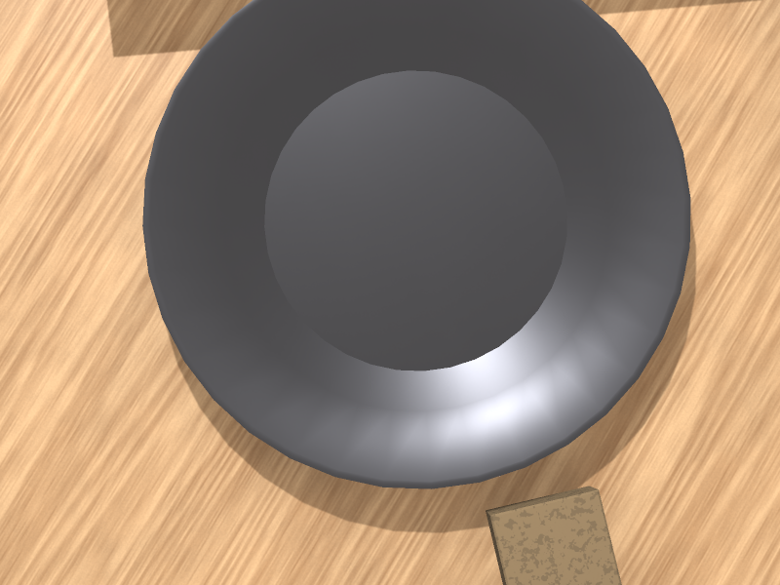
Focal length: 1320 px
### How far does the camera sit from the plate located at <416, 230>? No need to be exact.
55 cm

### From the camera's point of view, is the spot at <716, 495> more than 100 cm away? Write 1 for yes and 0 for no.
0

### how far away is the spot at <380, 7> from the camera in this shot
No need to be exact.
55 cm

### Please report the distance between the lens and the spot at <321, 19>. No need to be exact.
55 cm

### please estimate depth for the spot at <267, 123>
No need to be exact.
55 cm

